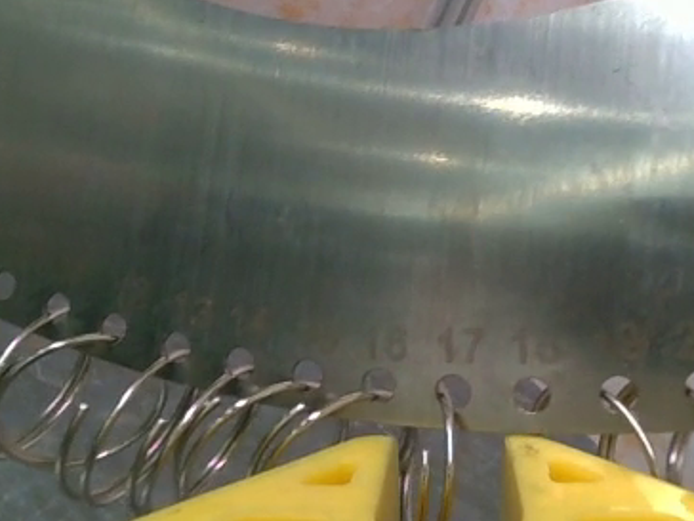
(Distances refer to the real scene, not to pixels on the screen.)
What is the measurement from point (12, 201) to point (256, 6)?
2.119 ft

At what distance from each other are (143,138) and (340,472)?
2.43 inches

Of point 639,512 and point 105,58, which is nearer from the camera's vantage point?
point 639,512

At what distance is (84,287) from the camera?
121 mm

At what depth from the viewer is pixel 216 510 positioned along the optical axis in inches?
3.01

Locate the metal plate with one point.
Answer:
(407,216)

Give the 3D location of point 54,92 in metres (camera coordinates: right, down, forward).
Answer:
(-0.045, -0.026, 0.120)

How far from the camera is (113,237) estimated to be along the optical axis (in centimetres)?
12.0

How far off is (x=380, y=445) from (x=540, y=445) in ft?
0.06

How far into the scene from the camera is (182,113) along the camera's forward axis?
11.7 cm

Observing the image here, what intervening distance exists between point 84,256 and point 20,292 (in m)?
0.01

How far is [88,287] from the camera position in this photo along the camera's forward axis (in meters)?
0.12

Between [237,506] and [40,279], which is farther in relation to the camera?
[40,279]

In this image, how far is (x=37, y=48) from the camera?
4.75 inches

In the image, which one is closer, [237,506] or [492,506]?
[237,506]

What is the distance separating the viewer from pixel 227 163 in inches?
4.56

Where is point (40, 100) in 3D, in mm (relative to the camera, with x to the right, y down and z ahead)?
(-47, -25, 120)

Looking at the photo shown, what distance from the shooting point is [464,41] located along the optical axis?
108 mm
